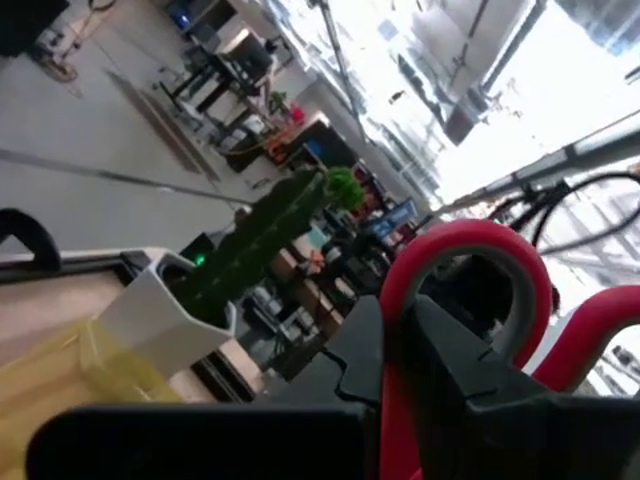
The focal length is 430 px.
> Is point (79, 30) less than 5 m away from where the picture was taken?
Yes.
> Say the depth of point (200, 67). (Unit: meters)
About 5.67 m.
> What distance separates point (456, 184) from the camera, in meters?
About 5.04 m.
> Tell me which of point (275, 151) and point (254, 311) is more distant from the lens.
Point (275, 151).
> I want to know how far point (424, 332) is from the camera. (Unit: meters)
About 0.08 m.
> How far does point (79, 30) sit from point (200, 67), in meters?
About 2.03 m.
